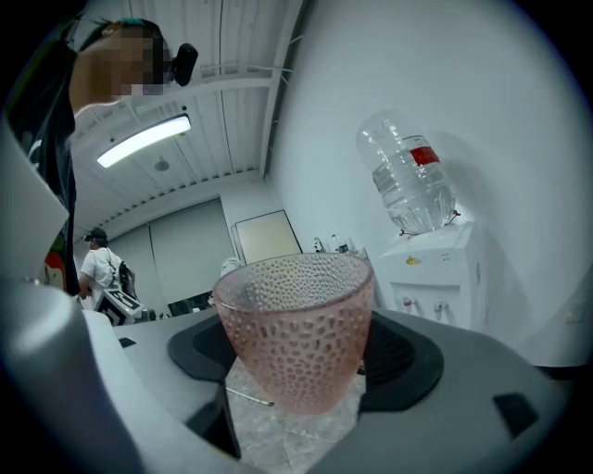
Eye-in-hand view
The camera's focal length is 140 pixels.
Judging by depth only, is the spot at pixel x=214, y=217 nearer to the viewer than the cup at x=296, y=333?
Nope
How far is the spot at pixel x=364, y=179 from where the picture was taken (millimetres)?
796 mm or so.
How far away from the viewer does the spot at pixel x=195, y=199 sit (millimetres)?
2369 mm, roughly.
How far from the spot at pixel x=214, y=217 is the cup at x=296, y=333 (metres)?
Around 3.032 m, point to point.
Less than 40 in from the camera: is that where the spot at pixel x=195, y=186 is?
Nope
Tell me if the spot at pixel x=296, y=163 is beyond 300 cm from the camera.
Nope
